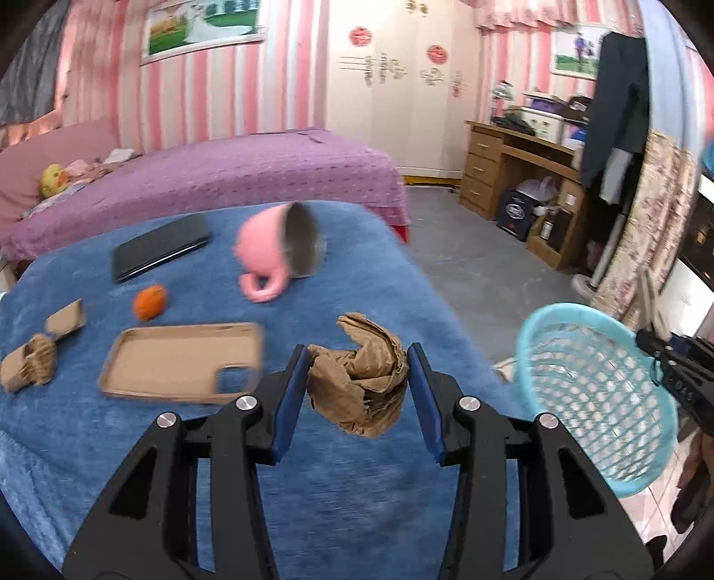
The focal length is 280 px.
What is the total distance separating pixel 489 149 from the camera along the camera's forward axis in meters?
1.741

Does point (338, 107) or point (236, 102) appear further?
point (236, 102)

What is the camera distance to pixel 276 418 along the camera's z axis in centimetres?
7.0

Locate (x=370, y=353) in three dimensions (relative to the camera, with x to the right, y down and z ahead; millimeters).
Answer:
(5, 27, 106)

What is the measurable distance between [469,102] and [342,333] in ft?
9.814

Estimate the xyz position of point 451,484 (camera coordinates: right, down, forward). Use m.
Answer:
(0.057, 0.119, 0.125)

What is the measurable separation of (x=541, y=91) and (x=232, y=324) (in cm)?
271.3

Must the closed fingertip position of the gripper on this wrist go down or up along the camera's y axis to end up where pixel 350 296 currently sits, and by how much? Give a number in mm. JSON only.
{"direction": "up", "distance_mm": 23}

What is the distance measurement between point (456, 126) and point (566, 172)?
1529mm

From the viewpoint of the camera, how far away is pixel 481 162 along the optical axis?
1852 millimetres

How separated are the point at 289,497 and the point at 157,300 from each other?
220mm

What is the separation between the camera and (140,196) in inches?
29.19

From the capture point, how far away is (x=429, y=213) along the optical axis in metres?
1.940

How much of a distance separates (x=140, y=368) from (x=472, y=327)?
102.5 centimetres

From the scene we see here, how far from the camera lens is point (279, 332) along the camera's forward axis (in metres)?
0.224

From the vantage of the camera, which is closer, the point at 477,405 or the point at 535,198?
the point at 477,405

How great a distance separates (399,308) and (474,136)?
2203 millimetres

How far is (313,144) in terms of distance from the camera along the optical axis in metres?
1.250

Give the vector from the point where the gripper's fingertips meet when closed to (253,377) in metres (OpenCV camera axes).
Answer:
(-0.074, 0.033, 0.052)

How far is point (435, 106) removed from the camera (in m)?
2.171

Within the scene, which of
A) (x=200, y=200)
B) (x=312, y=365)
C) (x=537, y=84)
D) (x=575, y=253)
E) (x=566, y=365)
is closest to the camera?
(x=312, y=365)

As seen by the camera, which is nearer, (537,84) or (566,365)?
(566,365)

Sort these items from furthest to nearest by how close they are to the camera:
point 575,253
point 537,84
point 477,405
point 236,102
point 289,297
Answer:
point 236,102 > point 537,84 > point 575,253 > point 289,297 > point 477,405

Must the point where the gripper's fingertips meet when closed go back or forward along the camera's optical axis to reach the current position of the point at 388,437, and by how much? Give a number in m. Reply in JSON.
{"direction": "forward", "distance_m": 0.022}

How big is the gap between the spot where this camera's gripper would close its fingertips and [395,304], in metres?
0.131

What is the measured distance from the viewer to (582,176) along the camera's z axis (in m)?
0.998

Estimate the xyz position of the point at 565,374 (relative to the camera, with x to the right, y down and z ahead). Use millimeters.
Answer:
(309, 135, 306)
